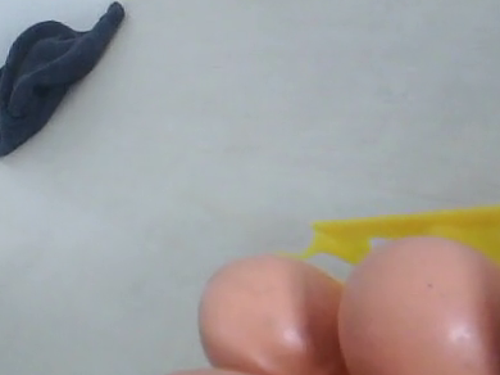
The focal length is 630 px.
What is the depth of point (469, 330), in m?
0.128
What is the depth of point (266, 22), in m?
0.437
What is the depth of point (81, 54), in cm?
64.5
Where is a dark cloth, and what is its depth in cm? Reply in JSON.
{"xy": [39, 75], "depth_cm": 63.4}
